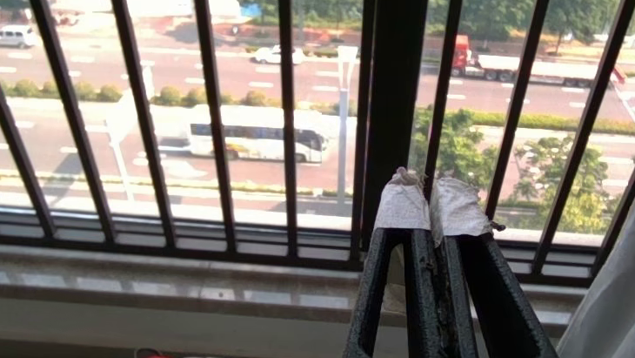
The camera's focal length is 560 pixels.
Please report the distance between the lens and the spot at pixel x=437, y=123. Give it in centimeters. That's 97.1 cm.
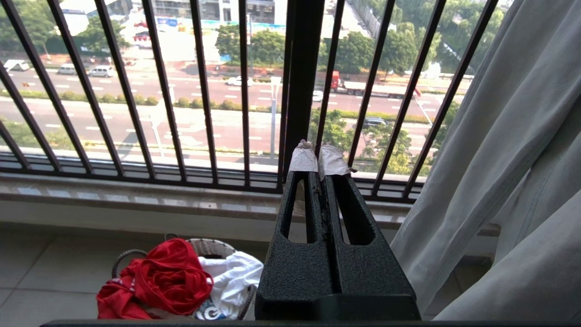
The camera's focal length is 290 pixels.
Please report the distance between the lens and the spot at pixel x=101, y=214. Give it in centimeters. That's 122.7 cm.
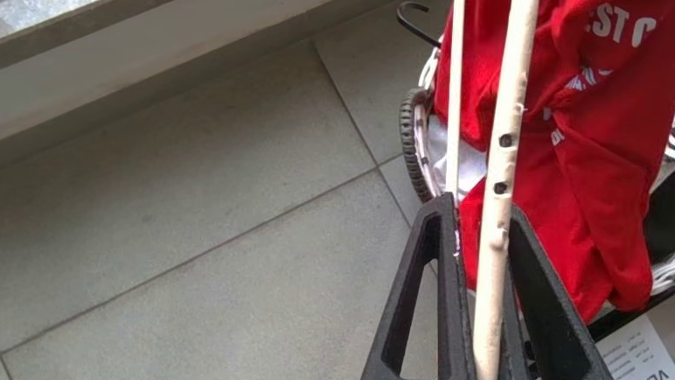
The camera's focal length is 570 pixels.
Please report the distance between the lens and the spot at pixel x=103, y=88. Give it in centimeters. That's 83.7 cm.
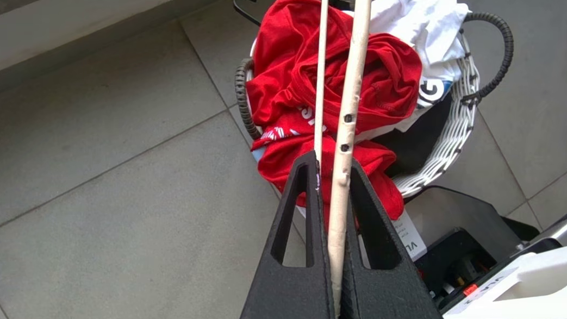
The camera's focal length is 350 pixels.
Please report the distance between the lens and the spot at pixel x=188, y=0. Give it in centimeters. That's 80.5 cm.
